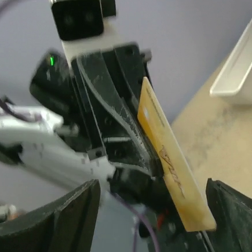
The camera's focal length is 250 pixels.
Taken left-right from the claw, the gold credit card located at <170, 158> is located 10 mm right.
